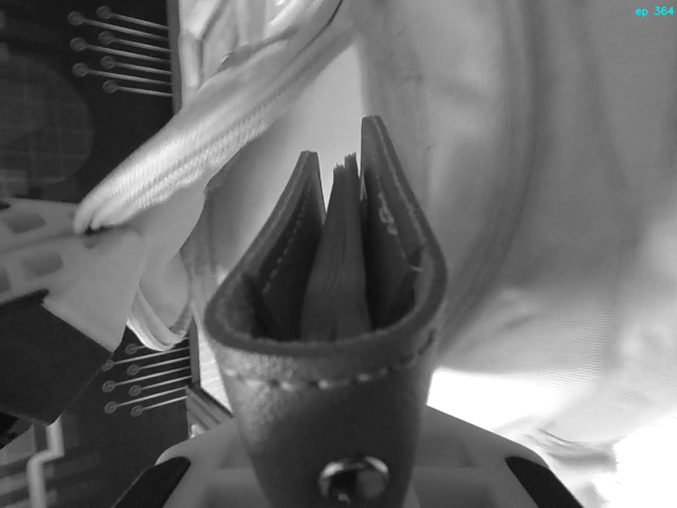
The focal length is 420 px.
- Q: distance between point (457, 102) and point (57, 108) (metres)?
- 0.659 meters
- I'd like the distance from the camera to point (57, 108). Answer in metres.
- 0.613 meters
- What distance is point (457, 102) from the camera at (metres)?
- 0.183 meters
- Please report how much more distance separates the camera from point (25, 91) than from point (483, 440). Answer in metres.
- 0.521 meters
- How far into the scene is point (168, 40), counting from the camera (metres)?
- 0.699 meters
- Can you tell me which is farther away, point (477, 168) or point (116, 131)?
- Point (116, 131)
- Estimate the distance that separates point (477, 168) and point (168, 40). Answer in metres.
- 0.711 meters
